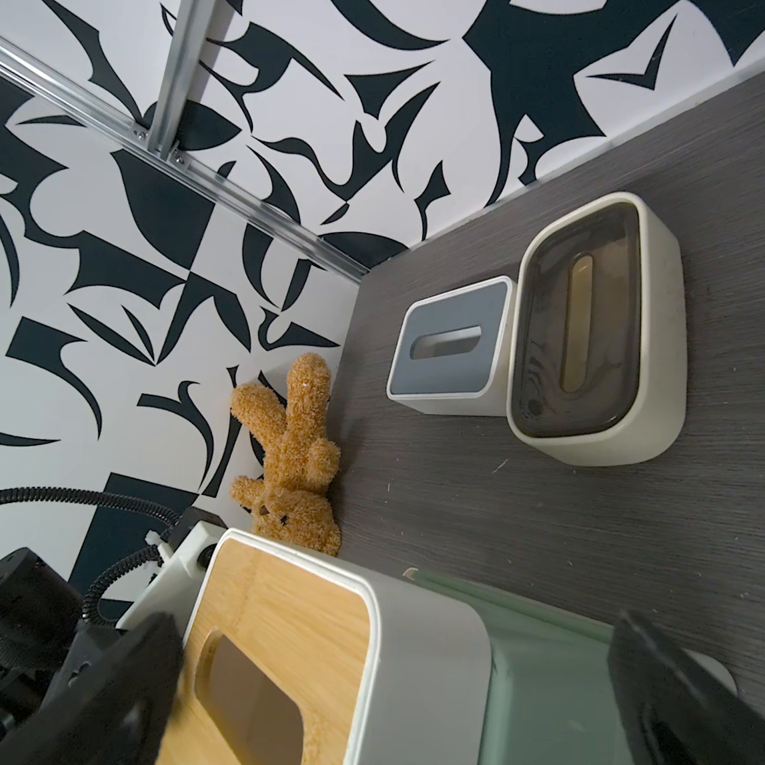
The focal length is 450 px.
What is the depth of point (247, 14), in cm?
49.1
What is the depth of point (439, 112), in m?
0.544
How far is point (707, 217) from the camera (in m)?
0.374
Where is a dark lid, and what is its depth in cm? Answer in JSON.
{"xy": [577, 335], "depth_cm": 35.6}
